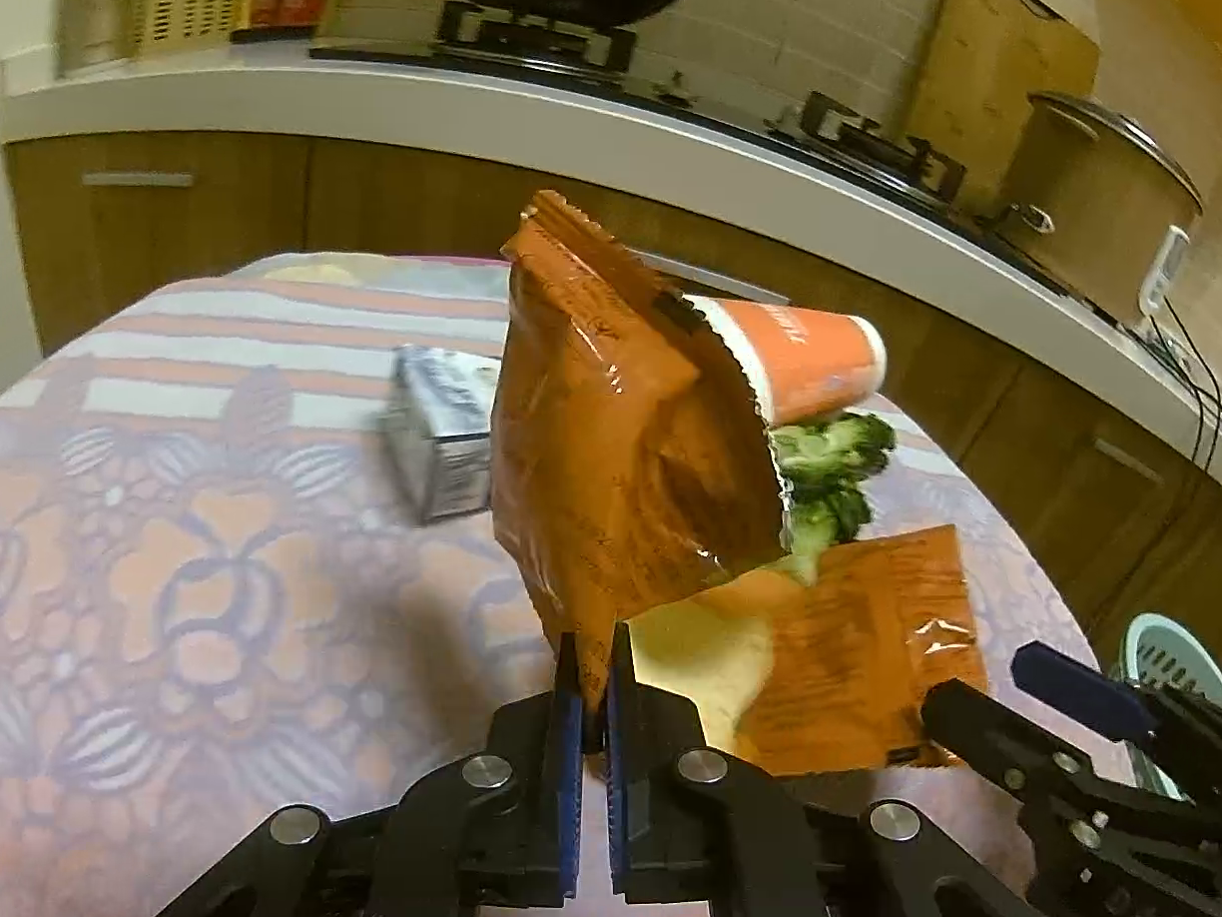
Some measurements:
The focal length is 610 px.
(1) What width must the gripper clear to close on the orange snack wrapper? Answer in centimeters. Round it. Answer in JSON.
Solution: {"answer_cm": 5}
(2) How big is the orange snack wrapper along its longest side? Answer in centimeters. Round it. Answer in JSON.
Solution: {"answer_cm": 7}
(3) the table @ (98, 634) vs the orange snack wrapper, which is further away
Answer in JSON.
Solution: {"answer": "table"}
